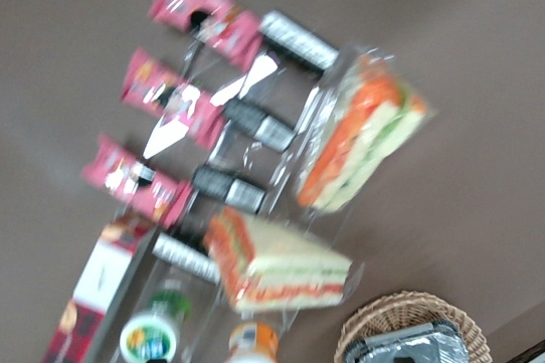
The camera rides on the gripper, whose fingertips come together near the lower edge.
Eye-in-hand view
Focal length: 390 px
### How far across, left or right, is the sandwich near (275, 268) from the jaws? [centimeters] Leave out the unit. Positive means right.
-1.7

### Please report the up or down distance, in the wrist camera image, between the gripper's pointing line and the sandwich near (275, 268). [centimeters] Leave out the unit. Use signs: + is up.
0.4

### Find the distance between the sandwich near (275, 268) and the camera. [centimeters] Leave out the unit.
29.7

